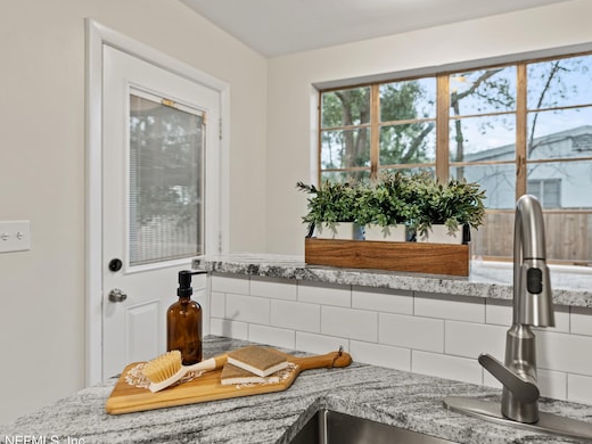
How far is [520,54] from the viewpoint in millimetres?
2461

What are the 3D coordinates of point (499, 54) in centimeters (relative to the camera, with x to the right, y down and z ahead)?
(131, -108, 250)

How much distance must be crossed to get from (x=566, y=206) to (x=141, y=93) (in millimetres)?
2605

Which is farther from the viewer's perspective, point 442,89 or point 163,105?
point 442,89

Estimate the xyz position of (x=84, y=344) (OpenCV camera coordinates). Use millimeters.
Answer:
(-935, 545, 1866)

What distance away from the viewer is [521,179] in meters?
2.56

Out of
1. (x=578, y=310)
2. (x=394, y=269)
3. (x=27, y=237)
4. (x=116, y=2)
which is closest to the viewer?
(x=578, y=310)

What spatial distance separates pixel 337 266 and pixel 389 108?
2320 mm

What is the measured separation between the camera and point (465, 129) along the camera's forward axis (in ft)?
9.05

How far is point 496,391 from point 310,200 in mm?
609

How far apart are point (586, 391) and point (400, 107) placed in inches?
101

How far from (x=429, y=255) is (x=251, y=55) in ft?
8.76

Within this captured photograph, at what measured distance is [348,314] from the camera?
3.22ft

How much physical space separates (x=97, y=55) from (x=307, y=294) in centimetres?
159

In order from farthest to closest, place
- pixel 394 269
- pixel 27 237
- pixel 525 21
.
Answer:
pixel 525 21
pixel 27 237
pixel 394 269

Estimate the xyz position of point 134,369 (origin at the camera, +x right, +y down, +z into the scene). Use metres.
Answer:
(-0.34, 0.31, 0.88)

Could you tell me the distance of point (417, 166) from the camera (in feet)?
9.57

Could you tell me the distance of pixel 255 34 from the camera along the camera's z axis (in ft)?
9.39

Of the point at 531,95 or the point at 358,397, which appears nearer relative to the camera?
the point at 358,397

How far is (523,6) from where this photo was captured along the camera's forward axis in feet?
7.81

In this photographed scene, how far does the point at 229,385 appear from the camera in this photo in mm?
809

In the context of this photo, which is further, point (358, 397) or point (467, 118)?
point (467, 118)

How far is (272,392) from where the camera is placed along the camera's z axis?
31.5 inches
